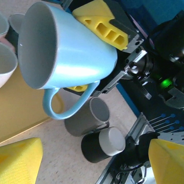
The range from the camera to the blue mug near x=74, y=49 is 13.6 cm.
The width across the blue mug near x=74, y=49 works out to 11.0 cm.
